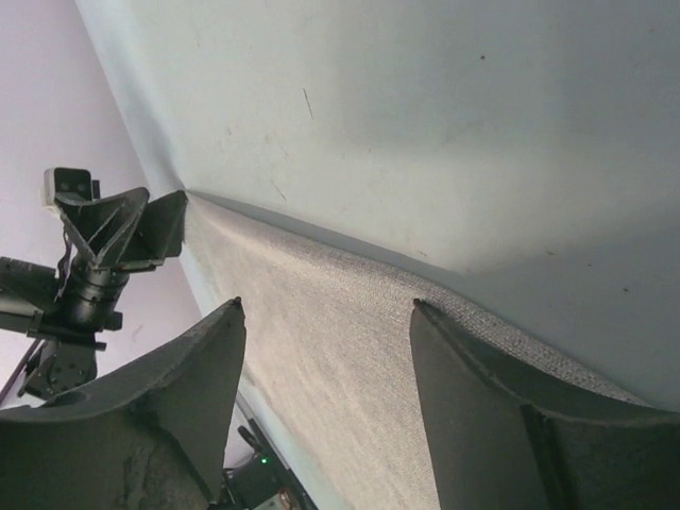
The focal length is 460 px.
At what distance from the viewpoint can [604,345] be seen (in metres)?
0.093

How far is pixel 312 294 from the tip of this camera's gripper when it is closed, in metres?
0.084

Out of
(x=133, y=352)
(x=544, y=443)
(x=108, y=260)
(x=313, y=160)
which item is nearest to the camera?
(x=544, y=443)

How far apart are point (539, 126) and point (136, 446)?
0.283 ft

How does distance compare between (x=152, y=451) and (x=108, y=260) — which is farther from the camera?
(x=108, y=260)

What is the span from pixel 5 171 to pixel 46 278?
337mm

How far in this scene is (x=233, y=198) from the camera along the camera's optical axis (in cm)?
29.9

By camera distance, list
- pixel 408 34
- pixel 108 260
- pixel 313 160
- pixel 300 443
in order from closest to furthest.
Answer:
pixel 408 34
pixel 313 160
pixel 108 260
pixel 300 443

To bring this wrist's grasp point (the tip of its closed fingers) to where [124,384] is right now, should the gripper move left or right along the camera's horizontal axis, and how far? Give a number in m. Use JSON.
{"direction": "left", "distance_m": 0.034}

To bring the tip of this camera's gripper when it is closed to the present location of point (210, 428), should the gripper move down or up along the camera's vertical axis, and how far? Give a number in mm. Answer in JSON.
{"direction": "down", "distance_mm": 22}

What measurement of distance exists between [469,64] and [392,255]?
0.231 ft

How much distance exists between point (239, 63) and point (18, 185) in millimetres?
674

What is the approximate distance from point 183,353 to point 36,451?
49 millimetres

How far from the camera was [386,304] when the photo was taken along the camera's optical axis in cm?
16.7

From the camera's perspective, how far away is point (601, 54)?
0.234 ft

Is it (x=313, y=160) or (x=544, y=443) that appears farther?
(x=313, y=160)

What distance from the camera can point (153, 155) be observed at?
54.8 cm

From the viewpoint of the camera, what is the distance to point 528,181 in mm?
93

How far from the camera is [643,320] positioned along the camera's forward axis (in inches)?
3.27

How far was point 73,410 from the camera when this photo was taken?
6.2 centimetres

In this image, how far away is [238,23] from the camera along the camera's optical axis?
18.5 centimetres

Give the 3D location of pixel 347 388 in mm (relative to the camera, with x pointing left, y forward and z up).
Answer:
(-4, 250, -73)

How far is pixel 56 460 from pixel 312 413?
12.44 inches

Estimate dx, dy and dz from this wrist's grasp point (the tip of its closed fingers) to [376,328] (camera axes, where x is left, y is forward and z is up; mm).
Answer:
(-18, 35, -13)

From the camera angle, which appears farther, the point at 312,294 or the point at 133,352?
the point at 133,352

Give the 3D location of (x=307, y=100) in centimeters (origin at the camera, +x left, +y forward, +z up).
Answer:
(1.1, 16.0, 5.4)

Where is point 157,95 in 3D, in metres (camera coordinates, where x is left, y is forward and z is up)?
(0.154, 0.383, 0.135)
